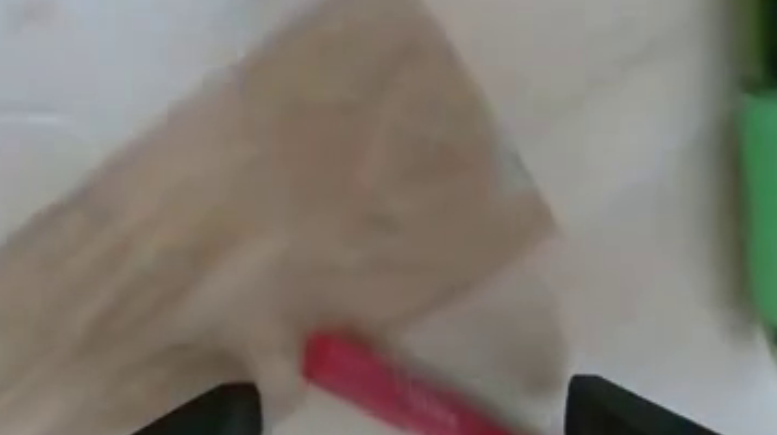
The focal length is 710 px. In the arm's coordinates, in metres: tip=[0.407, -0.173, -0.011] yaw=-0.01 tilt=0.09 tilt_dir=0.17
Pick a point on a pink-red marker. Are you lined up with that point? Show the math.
Pink-red marker: pixel (429, 412)
Where the gripper would land: (411, 411)
Gap right in the image ≈ 0.002 m
Gap up in the image ≈ 0.003 m
Image right, in the arm's axes = (cos(yaw), sin(yaw)) = (cos(-0.01), sin(-0.01)) = (1.000, -0.010)
Image up, in the arm's axes = (-sin(yaw), cos(yaw)) = (0.010, 1.000)
Move = gap right · image right + gap up · image up = 0.002 · (1.000, -0.010) + 0.003 · (0.010, 1.000) = (0.002, 0.003) m
New position = tip + move = (0.407, -0.173) + (0.002, 0.003) = (0.409, -0.170) m
Length of the move = √(0.002² + 0.003²) = 0.004 m
Lined up (within 0.02 m)? 0.004 < 0.02, so yes
